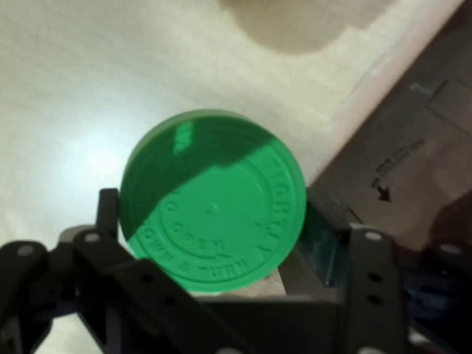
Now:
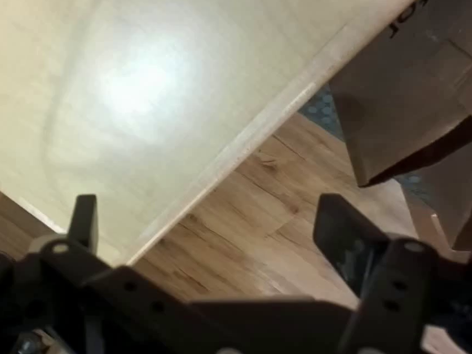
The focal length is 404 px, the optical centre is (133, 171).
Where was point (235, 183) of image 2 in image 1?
hidden
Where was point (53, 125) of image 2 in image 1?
hidden
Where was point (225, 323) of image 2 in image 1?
on the gripper
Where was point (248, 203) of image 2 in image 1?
hidden
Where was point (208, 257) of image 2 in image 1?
hidden
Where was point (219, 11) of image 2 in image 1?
hidden
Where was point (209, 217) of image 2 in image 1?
hidden
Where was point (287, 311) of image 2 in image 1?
on the gripper
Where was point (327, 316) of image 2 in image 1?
on the gripper
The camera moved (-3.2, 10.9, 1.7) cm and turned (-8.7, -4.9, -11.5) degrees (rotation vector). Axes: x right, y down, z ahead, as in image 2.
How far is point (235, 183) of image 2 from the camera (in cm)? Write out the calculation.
Match in image 1: hidden, so can't triangulate
Estimated depth ≈ 134.6 cm
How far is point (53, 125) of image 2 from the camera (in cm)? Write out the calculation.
Match in image 1: hidden, so can't triangulate
Estimated depth ≈ 42.1 cm
